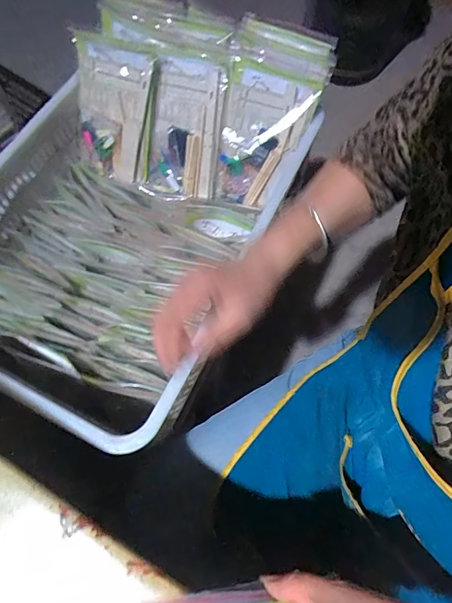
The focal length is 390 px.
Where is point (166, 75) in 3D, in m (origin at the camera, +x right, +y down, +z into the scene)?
(-0.097, -0.366, 0.634)

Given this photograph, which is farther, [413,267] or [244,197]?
[244,197]

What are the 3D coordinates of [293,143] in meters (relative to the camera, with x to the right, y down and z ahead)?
(0.110, -0.257, 0.636)

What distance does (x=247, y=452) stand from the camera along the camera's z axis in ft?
1.69

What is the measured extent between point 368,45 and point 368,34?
14 mm

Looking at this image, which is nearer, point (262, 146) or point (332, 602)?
point (332, 602)

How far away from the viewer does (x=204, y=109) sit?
0.63m

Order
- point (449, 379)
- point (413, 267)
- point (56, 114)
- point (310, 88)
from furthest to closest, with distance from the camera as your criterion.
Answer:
point (56, 114) > point (310, 88) > point (413, 267) > point (449, 379)

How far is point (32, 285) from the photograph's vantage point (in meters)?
0.62

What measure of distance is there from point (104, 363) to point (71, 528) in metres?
0.28

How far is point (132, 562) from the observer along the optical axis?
1.005 feet

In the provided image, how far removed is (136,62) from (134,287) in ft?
1.16

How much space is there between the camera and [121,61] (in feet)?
2.03

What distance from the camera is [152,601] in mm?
293

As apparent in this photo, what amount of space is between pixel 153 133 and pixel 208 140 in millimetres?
97

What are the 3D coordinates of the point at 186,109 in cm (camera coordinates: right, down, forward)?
(-6.4, -31.2, 63.4)

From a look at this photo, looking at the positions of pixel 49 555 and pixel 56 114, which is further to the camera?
pixel 56 114

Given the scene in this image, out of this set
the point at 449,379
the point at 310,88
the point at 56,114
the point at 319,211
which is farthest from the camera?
the point at 56,114

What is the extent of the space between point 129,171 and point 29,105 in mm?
1191

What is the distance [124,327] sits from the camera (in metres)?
0.59

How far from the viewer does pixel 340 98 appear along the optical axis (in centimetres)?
61.2

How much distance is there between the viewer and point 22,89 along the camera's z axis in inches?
57.68

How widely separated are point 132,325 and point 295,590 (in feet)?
1.32
